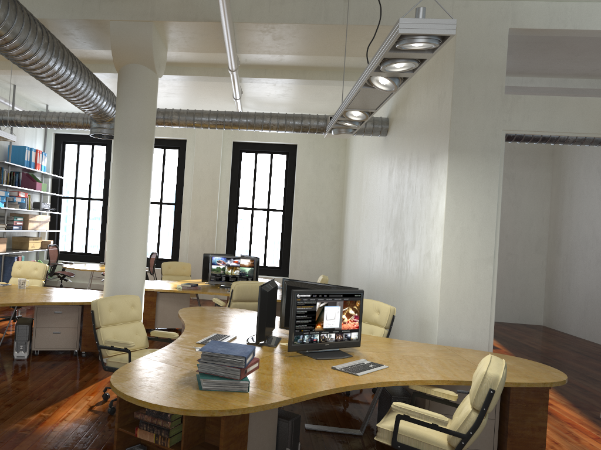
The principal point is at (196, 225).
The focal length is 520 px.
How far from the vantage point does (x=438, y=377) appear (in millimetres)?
3908

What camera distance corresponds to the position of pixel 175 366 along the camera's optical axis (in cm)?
374

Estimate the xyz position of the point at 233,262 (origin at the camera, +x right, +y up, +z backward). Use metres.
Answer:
(0.63, -0.65, -8.92)

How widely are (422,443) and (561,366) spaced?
6175 mm

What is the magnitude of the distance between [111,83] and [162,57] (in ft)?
11.8

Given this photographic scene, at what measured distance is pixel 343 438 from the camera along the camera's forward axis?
178 inches

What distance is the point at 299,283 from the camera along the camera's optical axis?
511cm

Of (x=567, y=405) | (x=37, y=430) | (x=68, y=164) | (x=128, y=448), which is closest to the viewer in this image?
(x=128, y=448)

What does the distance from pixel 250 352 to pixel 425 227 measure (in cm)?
392

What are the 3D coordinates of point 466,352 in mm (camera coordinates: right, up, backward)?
(2541, -1200, -4891)

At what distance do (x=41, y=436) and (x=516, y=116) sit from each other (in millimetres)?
5707

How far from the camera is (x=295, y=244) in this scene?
12.7m

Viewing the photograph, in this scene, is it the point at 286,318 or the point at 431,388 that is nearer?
the point at 431,388

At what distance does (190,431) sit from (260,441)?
2.04ft

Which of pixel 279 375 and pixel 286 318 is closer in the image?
pixel 279 375

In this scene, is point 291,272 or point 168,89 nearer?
point 168,89

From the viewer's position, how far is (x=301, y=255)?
12.7 metres

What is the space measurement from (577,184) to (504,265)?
90.9 inches

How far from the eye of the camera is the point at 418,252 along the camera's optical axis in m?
6.53

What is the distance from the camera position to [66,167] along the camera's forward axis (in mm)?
18904

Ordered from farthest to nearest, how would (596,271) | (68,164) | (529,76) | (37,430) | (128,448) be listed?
(68,164)
(596,271)
(529,76)
(37,430)
(128,448)

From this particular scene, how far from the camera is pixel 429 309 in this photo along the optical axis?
236 inches

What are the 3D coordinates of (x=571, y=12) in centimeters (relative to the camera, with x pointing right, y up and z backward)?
(403, 229, -559)
